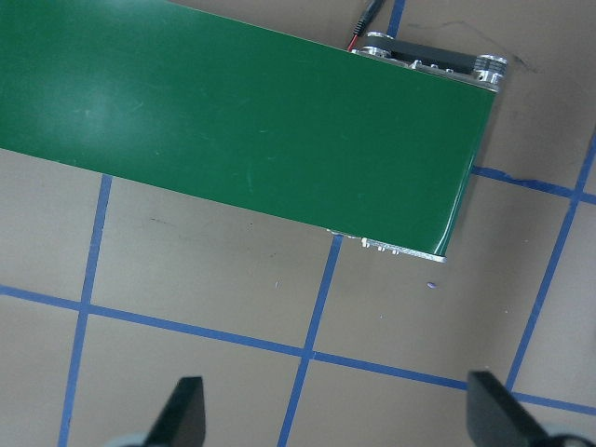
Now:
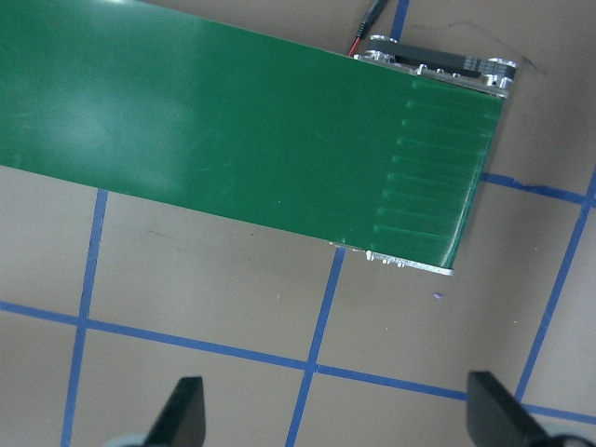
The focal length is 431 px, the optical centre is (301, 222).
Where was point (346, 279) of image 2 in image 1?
[343, 268]
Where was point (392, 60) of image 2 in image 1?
[388, 56]
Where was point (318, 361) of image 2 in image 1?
[315, 348]
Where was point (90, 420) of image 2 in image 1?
[90, 405]
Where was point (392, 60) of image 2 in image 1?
[388, 55]
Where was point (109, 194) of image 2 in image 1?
[113, 182]
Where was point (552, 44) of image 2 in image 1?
[542, 43]
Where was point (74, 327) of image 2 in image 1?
[76, 312]
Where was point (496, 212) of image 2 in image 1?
[488, 205]
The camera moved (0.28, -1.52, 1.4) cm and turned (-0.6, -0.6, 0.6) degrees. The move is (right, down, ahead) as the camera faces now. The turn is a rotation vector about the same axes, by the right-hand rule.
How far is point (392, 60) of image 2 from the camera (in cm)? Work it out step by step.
In image 1: (388, 56)
Lens distortion: small
With the camera's turn undone = (388, 56) rotated by (0.6, 0.6, -0.6) degrees = (391, 49)
Shift in y = 49 - 60 = -11 px
Pixels from centre = 49 - 222 = -173 px
Depth = (focal length · move down - pixels from centre · move ahead) / shift = (431 · (-1.52) - (-173) · 1.4) / (-11) = (-655.12 - (-242.2)) / (-11) = -412.92 / (-11) = 37.5 cm
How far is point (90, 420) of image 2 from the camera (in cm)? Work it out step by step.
In image 1: (90, 405)
Lens distortion: small
With the camera's turn undone = (90, 405) rotated by (0.6, 0.6, -0.6) degrees = (98, 401)
Shift in y = 401 - 420 = -19 px
Pixels from centre = 401 - 222 = 179 px
Depth = (focal length · move down - pixels from centre · move ahead) / shift = (431 · (-1.52) - 179 · 1.4) / (-19) = (-655.12 - 250.6) / (-19) = -905.72 / (-19) = 47.7 cm
